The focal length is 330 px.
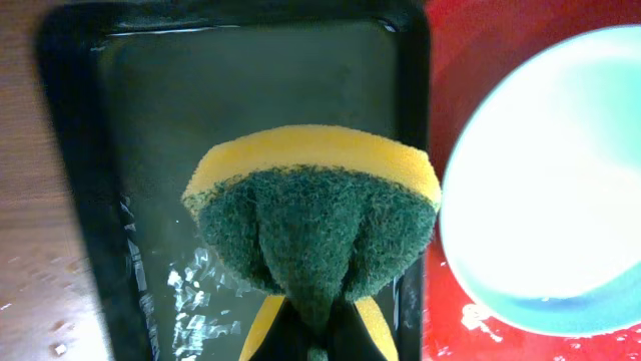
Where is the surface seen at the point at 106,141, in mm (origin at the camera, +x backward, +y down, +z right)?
(-194, -24, -129)

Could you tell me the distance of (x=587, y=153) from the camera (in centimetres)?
20.1

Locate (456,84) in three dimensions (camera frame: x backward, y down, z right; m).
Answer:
(-0.193, -0.058, 0.080)

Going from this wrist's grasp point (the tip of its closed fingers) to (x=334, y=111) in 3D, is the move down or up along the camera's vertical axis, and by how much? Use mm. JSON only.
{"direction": "up", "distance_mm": 75}

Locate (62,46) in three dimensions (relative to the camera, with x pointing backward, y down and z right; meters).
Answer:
(-0.163, -0.068, -0.131)

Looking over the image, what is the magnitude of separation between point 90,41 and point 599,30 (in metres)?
0.287

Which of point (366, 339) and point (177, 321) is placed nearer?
point (366, 339)

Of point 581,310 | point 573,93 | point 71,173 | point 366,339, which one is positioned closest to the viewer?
point 366,339

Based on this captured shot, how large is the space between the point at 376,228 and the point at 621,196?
22.4 cm

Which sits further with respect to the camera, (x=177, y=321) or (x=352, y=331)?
(x=177, y=321)

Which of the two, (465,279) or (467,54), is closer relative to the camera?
(467,54)

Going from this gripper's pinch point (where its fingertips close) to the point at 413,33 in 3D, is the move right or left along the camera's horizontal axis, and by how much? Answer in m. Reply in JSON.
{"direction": "right", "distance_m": 0.048}

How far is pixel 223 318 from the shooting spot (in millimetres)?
230

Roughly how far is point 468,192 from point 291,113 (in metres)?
0.121

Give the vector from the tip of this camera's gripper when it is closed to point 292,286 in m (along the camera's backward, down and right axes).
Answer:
(0.018, -0.009, -0.006)

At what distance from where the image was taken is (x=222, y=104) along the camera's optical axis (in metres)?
0.194

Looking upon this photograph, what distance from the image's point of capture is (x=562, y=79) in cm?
18.9

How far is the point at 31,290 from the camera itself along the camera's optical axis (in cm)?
22.8

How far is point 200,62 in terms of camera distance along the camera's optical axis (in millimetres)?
188

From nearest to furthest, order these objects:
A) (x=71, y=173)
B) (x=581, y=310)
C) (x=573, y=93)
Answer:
(x=71, y=173) → (x=573, y=93) → (x=581, y=310)

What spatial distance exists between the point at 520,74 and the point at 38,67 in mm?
253

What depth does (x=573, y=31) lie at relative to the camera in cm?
18.6

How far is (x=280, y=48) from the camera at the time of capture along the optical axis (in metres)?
0.187

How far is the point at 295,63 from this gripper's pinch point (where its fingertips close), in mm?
139

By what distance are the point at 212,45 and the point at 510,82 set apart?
0.174 m

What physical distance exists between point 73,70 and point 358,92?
15.6cm

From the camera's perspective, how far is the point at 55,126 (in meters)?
0.162
